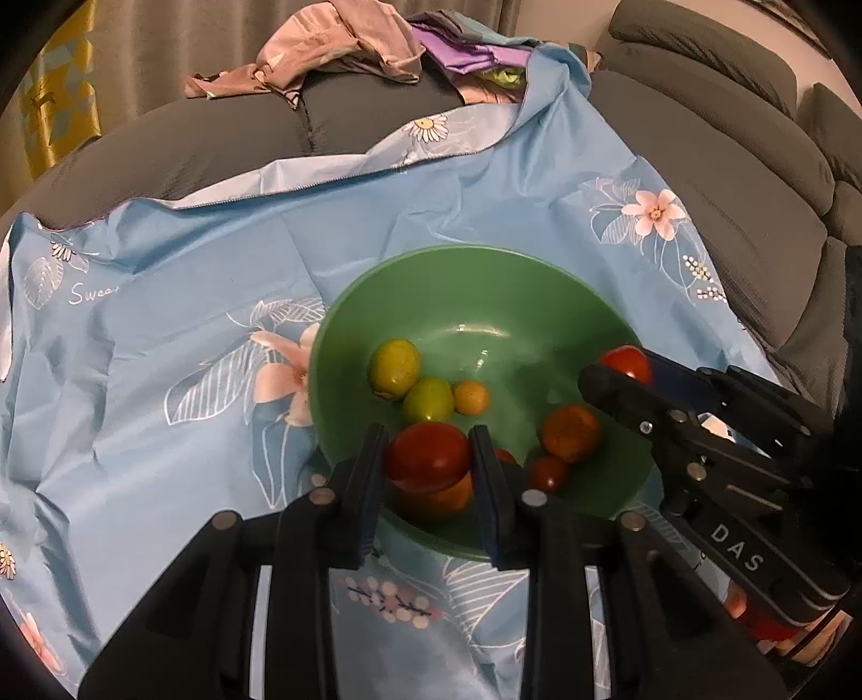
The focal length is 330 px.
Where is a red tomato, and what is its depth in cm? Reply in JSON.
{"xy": [429, 457], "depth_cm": 10.1}
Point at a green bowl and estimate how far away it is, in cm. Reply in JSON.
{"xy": [504, 319], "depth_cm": 26.5}
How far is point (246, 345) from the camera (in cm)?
21.1
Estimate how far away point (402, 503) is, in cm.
16.3
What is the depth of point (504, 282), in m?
0.248
